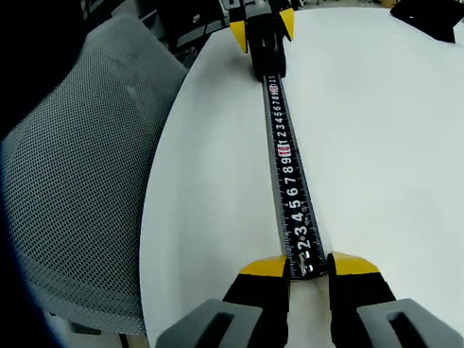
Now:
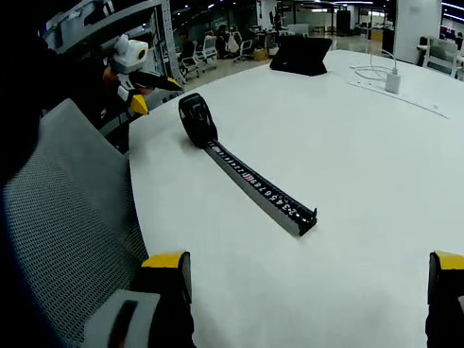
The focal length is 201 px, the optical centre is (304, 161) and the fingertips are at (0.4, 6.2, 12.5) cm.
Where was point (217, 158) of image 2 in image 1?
[266, 103]
